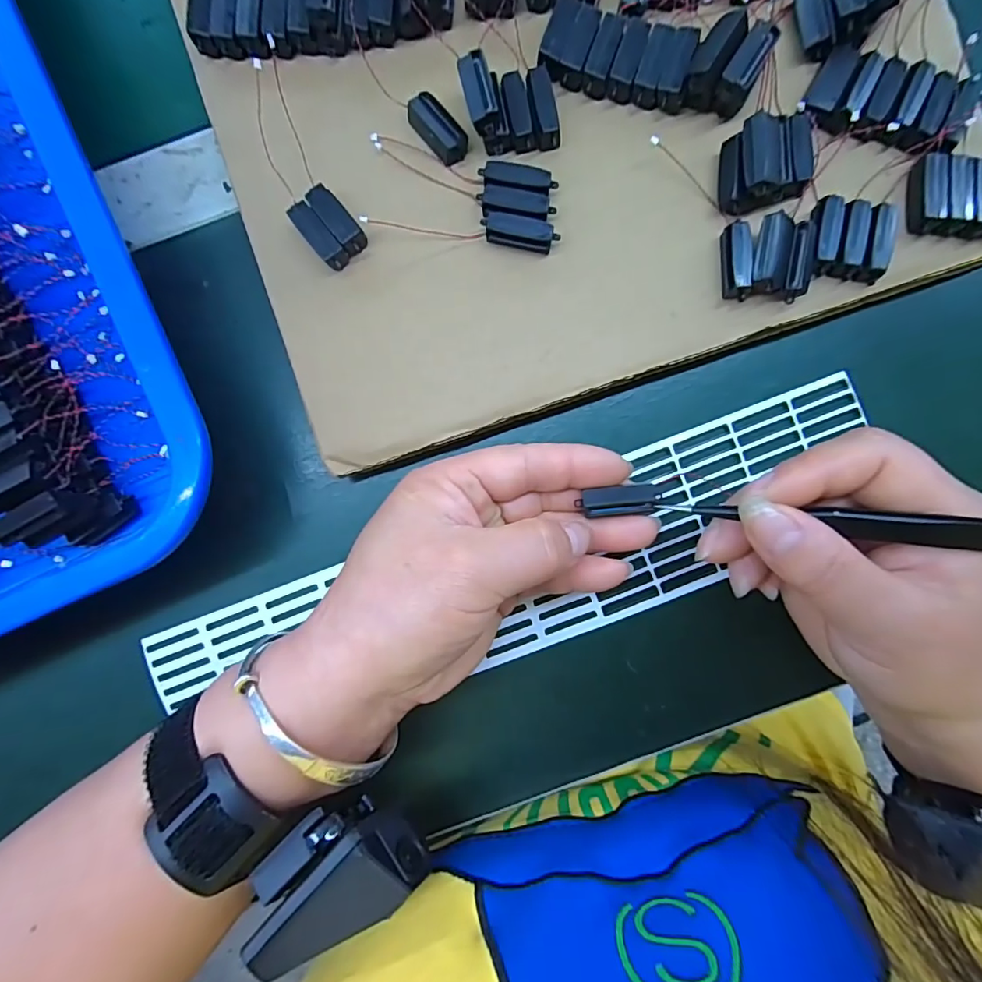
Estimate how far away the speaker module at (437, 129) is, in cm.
21.2
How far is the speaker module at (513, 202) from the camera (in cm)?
20.8
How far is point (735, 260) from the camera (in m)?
0.203
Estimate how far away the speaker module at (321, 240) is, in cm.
20.7
